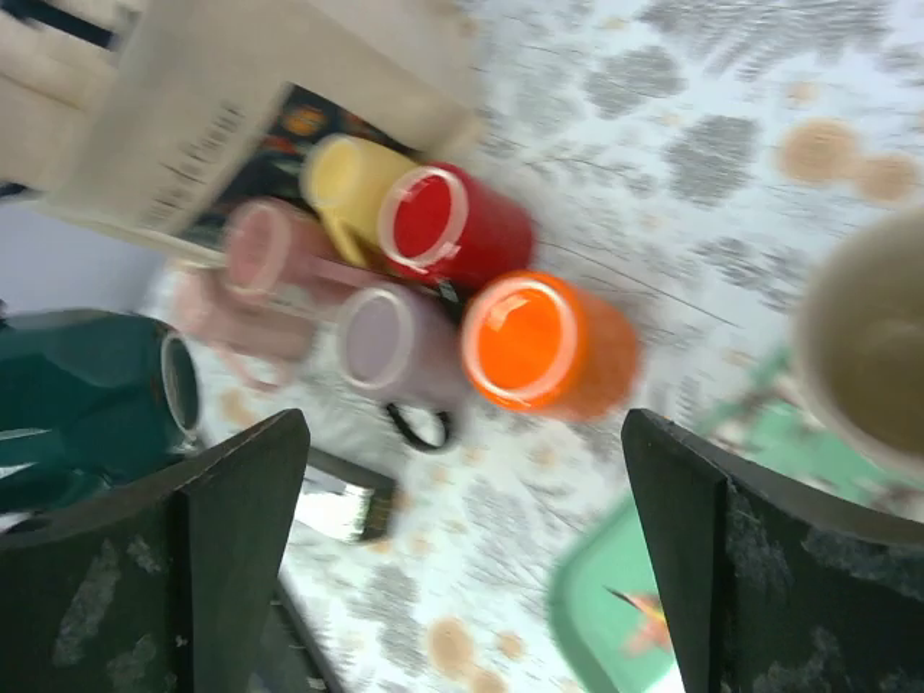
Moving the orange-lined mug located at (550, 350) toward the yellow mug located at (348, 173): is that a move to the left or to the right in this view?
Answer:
Left.
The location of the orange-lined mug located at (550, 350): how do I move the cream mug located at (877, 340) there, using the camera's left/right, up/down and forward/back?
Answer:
16.5 cm left / 0.5 cm down / 2.7 cm forward.
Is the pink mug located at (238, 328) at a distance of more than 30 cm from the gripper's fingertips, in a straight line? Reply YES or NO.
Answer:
YES.
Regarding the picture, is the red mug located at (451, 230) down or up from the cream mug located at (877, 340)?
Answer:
Up.
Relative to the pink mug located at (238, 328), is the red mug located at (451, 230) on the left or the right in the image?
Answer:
Right.
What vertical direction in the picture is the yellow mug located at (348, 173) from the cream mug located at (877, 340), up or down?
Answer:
Up.
